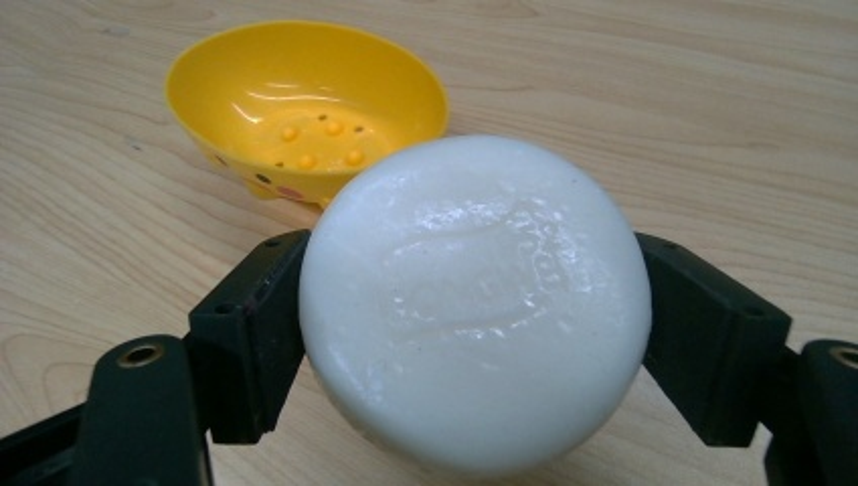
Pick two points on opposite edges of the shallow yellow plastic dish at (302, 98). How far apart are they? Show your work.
True size ≈ 8.3 cm
Opposite edges: (207, 157), (392, 45)
Size in the image = √((392 − 207)² + (157 − 45)²) = 216 px
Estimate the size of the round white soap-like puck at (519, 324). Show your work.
True size ≈ 6.1 cm
Opposite edges: (319, 220), (630, 382)
Size in the image = √((630 − 319)² + (382 − 220)²) = 351 px
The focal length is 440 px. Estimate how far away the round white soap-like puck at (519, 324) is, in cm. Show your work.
Distance from the camera = focal length × true size ÷ size in the image = 440 × 6.1 ÷ 351 = 7.6 cm
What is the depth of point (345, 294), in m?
0.07
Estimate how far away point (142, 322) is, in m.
0.19
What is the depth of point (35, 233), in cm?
22.1
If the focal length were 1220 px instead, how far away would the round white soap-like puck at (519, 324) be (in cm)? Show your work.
Distance from the camera = focal length × true size ÷ size in the image = 1220 × 6.1 ÷ 351 = 21.2 cm
